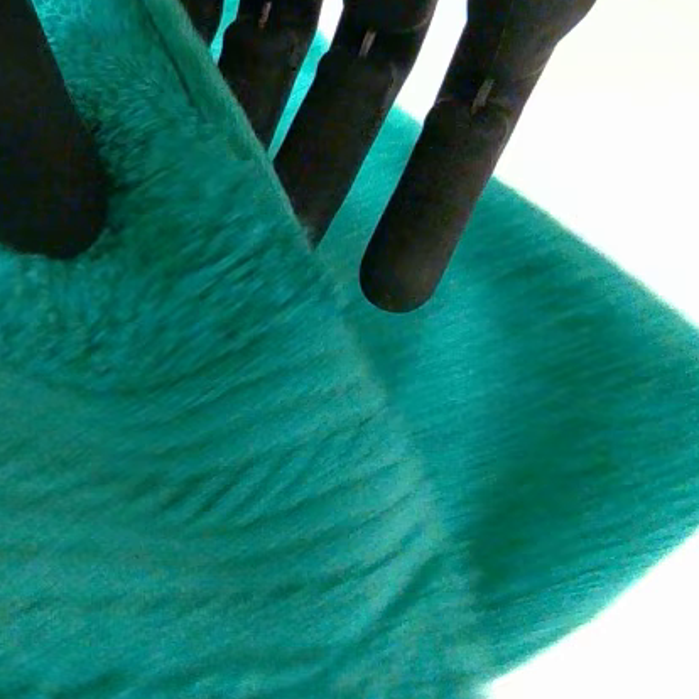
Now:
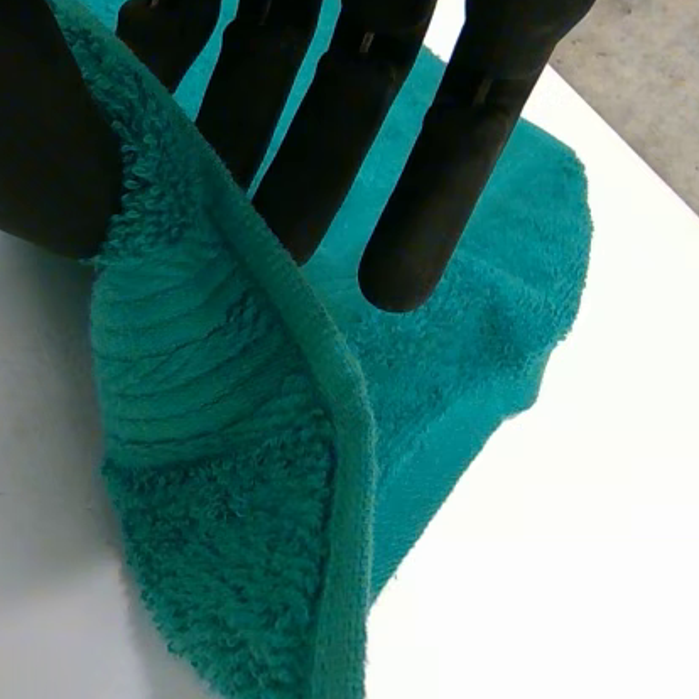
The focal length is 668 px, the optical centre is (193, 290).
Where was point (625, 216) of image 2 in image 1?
out of view
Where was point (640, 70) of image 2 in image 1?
out of view
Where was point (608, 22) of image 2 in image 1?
out of view
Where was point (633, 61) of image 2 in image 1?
out of view
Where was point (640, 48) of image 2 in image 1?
out of view
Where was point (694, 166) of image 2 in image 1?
out of view
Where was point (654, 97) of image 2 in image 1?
out of view
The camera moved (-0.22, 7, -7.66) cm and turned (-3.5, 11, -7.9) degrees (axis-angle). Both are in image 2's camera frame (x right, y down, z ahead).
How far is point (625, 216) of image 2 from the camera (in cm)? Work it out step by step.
Match in image 1: out of view, so can't triangulate
Depth ≈ 42.4 cm
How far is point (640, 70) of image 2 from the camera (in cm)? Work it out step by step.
Match in image 1: out of view, so can't triangulate
Depth ≈ 53.8 cm
